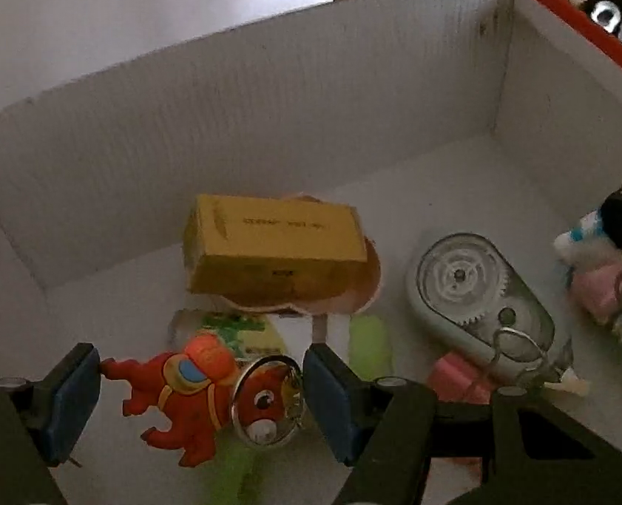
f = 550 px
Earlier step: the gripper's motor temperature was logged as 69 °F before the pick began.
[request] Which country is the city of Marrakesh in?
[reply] Morocco
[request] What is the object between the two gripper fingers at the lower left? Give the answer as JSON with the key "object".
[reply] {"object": "orange animal keychain toy"}
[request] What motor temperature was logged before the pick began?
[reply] The logged motor temperature was 69 °F.
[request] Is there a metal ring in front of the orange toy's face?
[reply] Yes, a metal ring hangs in front of the orange toy's face.
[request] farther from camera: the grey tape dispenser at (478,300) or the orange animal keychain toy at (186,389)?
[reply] The grey tape dispenser
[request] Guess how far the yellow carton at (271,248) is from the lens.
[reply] 21.1 cm
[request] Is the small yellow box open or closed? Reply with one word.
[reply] Closed
